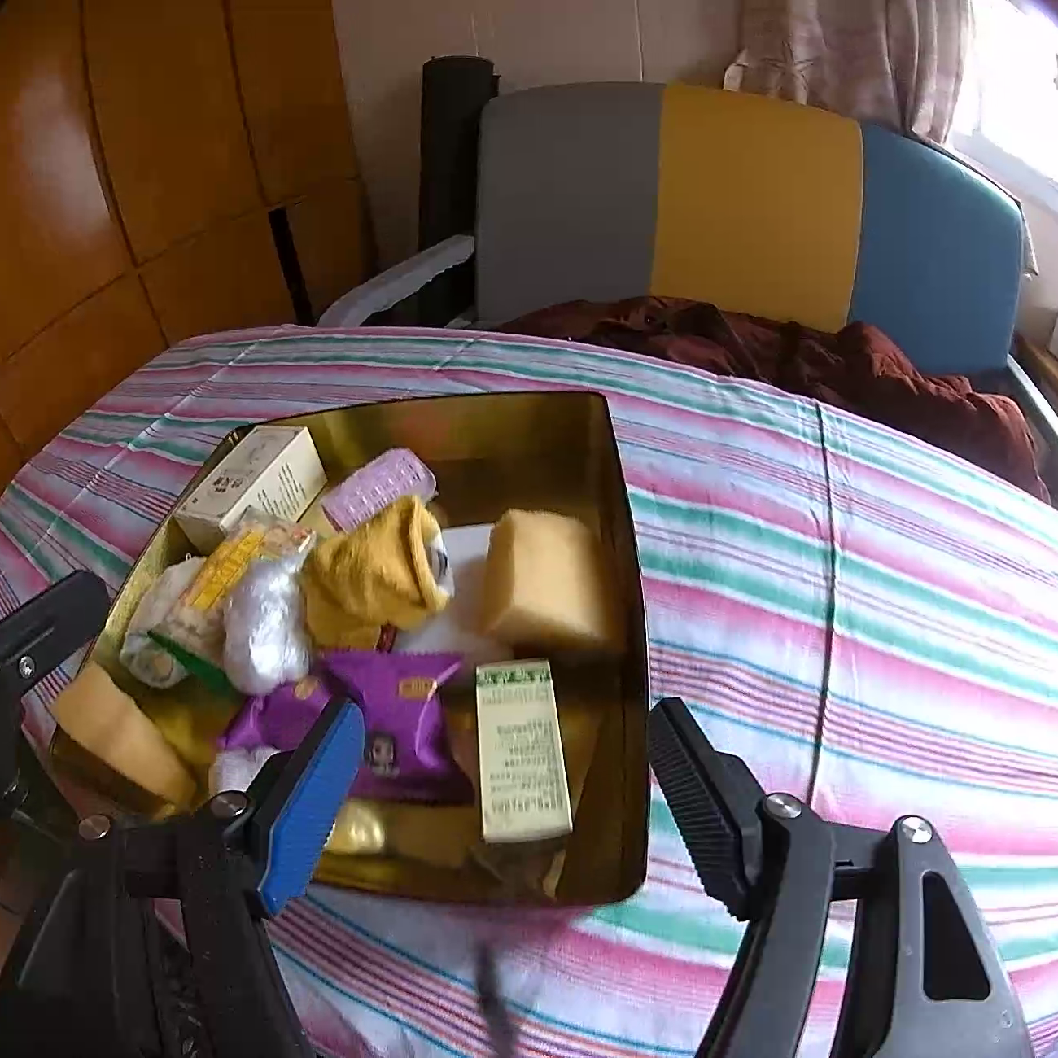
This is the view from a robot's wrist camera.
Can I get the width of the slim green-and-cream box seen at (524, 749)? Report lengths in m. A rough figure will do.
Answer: 0.03 metres
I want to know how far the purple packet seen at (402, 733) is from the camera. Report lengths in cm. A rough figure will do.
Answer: 18 centimetres
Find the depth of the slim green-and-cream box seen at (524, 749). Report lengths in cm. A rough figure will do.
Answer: 17 centimetres
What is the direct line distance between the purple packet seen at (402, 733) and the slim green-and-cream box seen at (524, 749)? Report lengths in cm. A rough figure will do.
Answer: 5 centimetres
